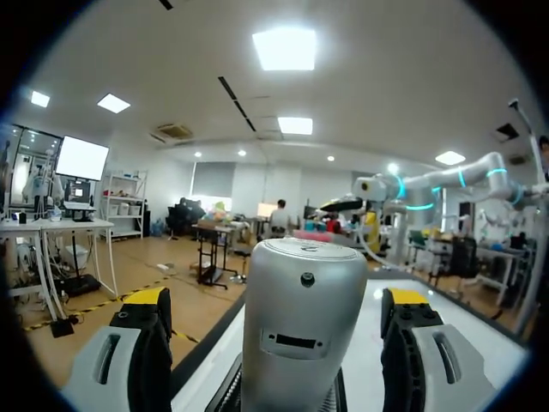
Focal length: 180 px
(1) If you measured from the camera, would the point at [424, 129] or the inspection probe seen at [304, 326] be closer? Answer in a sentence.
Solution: Of the point at [424, 129] and the inspection probe seen at [304, 326], the shallower in depth is the inspection probe seen at [304, 326].
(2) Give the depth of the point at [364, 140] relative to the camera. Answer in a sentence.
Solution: In camera coordinates, the point at [364, 140] has a depth of 324cm.
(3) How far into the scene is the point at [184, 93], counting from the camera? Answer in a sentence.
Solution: The camera sees the point at [184, 93] at a depth of 207cm.
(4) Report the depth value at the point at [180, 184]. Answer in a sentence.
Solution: In camera coordinates, the point at [180, 184] has a depth of 527cm.
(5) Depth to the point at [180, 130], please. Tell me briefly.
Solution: The point at [180, 130] appears at a camera distance of 338cm.
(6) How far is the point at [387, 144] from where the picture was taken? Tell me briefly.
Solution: The depth of the point at [387, 144] is 316cm.
